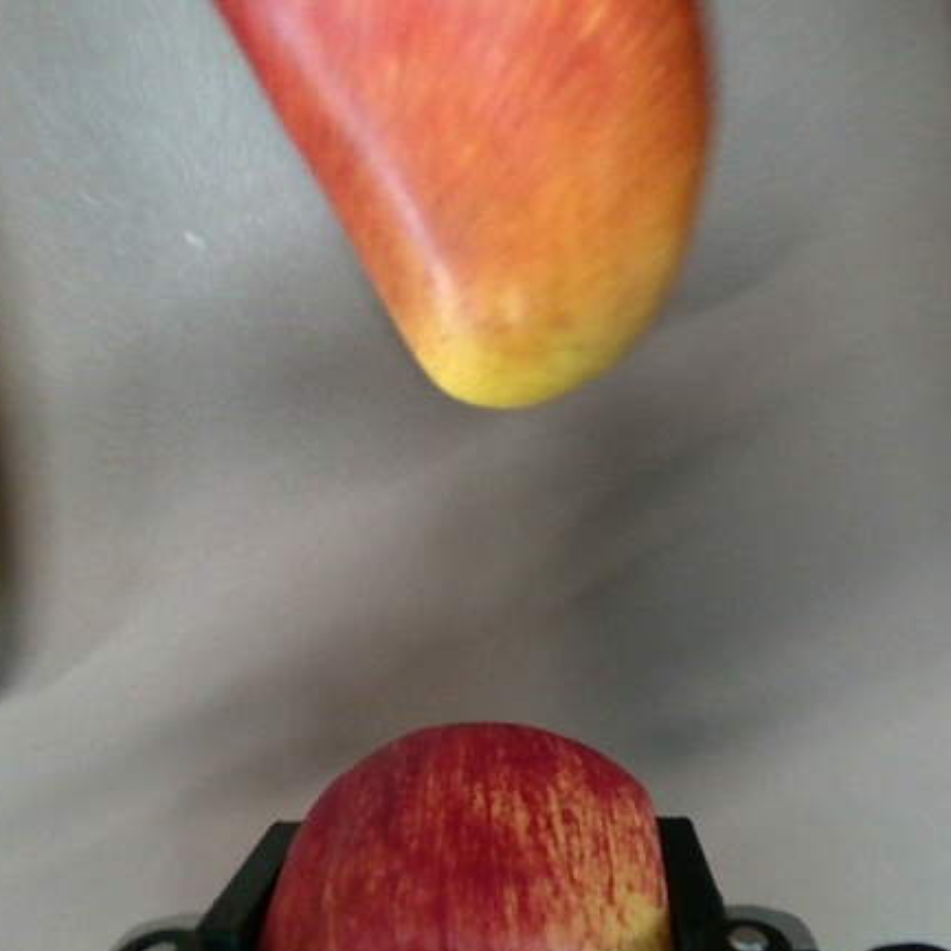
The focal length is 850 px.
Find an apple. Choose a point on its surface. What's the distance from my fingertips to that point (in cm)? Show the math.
Where the fingertips would meet: pixel (482, 858), depth ≈ 16.4 cm
Apple: pixel (468, 905), depth ≈ 11.5 cm
Forward = object depth − fingertip depth = 11.5 − 16.4 = -4.9 cm
Right of the fingertips ≈ 0.1 cm
Down from the fingertips ≈ -1.2 cm
Total distance = √(forward² + right² + down²) = √((-4.9)² + 0.1² + (-1.2)²) = 5.0 cm
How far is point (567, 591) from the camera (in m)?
0.189
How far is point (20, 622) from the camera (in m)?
0.180
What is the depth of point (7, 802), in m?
0.197
